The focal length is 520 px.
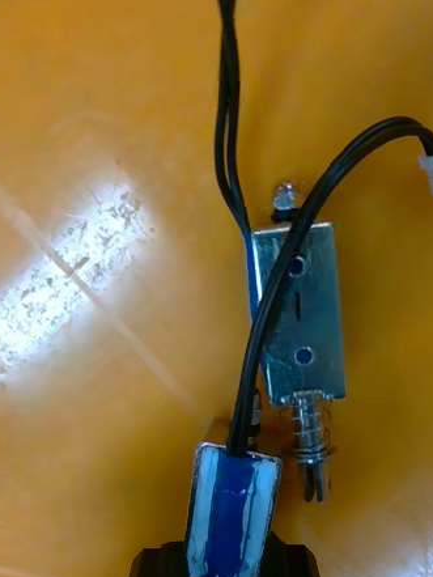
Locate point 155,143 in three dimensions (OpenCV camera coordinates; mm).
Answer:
(-11, -27, 97)

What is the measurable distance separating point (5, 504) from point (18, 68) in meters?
0.088

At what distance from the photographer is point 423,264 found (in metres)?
0.097

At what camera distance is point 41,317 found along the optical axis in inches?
4.03

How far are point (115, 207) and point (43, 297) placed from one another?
23mm

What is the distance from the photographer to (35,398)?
0.342 feet

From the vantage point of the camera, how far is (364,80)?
94 mm

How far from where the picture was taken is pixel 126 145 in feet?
0.321

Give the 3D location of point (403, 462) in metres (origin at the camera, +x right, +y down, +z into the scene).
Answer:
(0.038, 0.035, 0.101)

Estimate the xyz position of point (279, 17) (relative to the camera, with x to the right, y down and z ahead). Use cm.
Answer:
(1.1, -4.8, 9.4)

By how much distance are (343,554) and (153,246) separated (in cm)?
7.5

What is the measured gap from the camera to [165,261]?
0.100 meters

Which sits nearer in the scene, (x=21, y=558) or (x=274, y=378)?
(x=274, y=378)

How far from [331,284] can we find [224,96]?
0.040 metres

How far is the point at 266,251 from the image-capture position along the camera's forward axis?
0.280ft

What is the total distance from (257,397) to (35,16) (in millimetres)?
81

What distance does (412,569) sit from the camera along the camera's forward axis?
0.340ft

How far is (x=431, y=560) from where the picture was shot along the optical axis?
10.3 centimetres

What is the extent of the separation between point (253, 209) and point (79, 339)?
0.140ft
